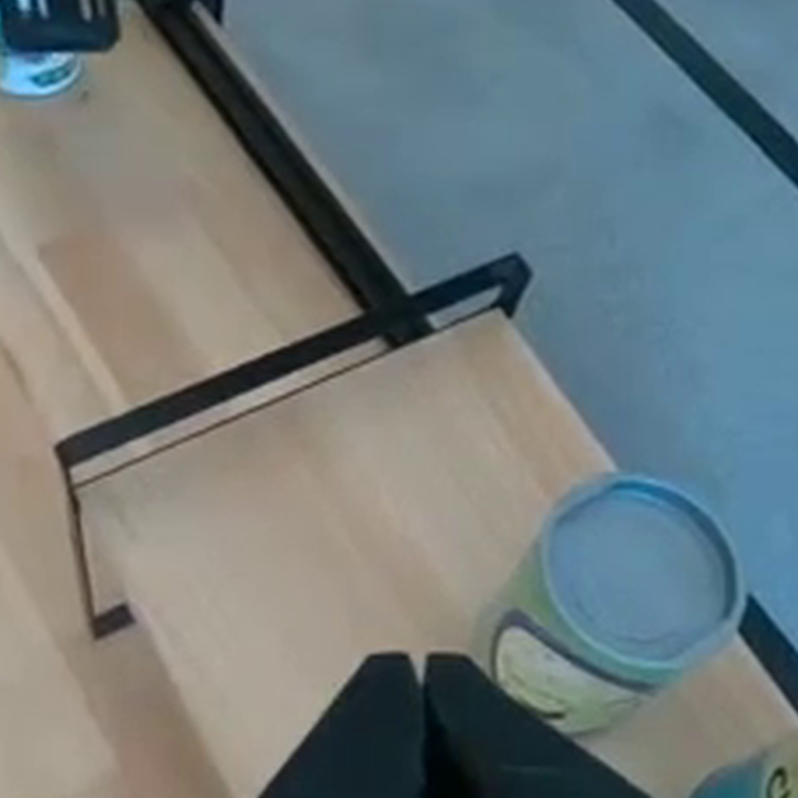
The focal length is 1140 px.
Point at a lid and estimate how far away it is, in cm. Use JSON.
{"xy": [635, 558], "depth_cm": 34.8}
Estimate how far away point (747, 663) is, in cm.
41.7
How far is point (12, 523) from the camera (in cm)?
58.0
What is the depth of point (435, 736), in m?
0.086
